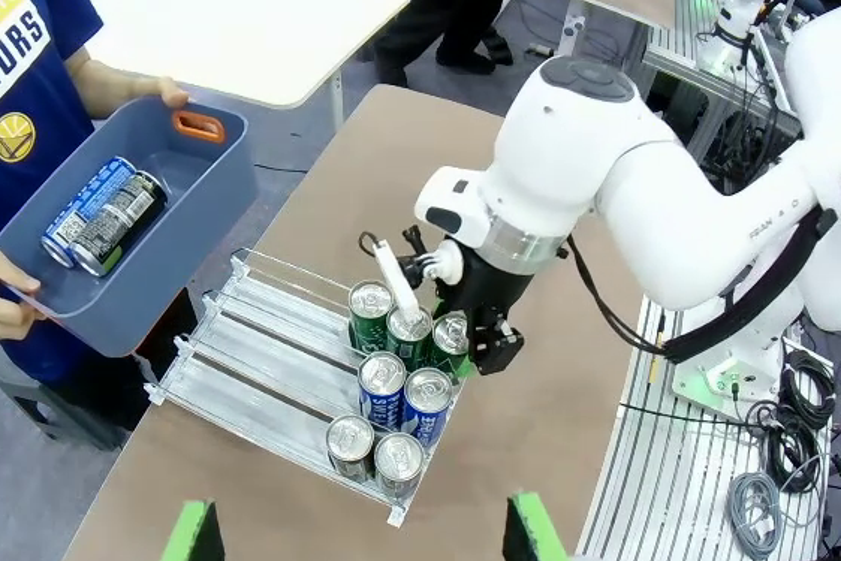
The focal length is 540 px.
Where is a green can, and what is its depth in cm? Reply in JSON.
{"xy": [410, 343], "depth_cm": 59.4}
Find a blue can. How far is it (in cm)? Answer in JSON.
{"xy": [117, 171], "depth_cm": 54.3}
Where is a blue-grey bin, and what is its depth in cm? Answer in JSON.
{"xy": [193, 148], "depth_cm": 61.8}
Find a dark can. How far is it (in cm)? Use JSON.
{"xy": [138, 204], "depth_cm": 53.4}
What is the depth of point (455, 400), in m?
0.70
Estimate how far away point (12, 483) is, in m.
1.52
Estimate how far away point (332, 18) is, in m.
1.16
